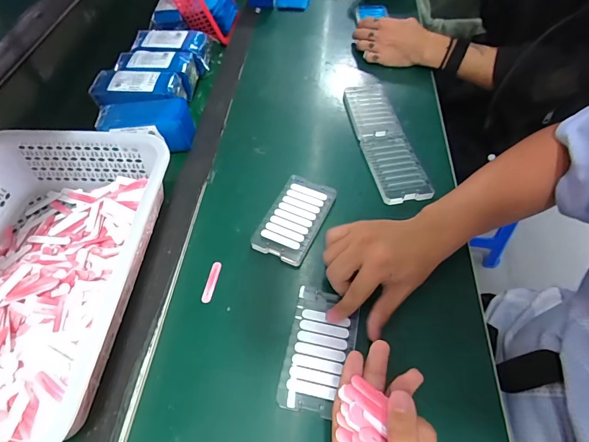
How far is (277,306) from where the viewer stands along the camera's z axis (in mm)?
402

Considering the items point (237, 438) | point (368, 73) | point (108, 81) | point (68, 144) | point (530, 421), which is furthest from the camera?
point (368, 73)

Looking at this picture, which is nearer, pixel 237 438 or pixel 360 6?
pixel 237 438

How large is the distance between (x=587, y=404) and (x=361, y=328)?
20.6 centimetres

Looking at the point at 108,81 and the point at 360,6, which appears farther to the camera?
the point at 360,6

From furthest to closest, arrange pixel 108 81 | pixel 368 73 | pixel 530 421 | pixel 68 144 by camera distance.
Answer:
pixel 368 73, pixel 108 81, pixel 68 144, pixel 530 421

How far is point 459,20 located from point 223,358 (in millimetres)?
1102

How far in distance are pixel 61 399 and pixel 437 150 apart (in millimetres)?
545

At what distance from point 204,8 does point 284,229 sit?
48.8 cm

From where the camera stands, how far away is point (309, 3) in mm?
845

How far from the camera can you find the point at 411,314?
0.381m

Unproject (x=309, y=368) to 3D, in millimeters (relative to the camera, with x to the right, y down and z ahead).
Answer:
(15, 145, 351)

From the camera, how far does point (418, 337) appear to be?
37.2 cm

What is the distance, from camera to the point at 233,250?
441 mm

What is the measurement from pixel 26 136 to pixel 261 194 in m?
0.312

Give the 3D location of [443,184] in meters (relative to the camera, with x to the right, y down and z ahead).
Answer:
(0.214, -0.052, 0.511)

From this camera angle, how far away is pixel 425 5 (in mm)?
1131

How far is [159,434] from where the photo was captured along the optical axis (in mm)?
329

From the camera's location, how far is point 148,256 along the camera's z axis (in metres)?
0.438

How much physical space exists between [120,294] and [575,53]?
0.702m

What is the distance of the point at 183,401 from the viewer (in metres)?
0.345

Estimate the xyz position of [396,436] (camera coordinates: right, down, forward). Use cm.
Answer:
(7.1, 15.0, 24.9)
